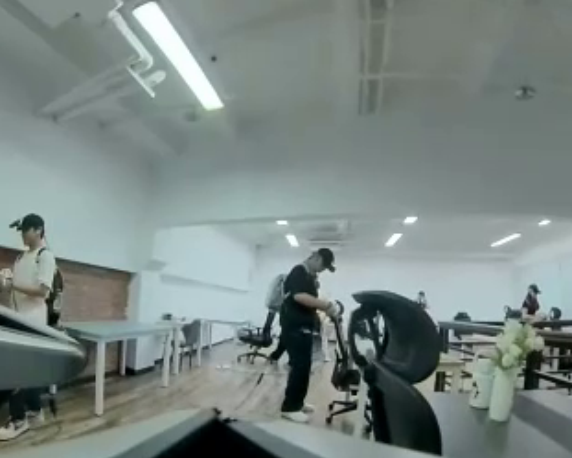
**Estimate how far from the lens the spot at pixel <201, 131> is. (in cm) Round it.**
Depth: 356 cm.

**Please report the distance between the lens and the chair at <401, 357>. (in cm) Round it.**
Its depth is about 46 cm.

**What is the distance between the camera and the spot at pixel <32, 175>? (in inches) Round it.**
Approximately 71 in.

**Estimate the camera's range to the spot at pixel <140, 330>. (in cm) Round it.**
230 cm from the camera.

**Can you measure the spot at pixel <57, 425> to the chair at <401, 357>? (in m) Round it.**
~2.33 m

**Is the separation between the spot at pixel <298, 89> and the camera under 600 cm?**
Yes.

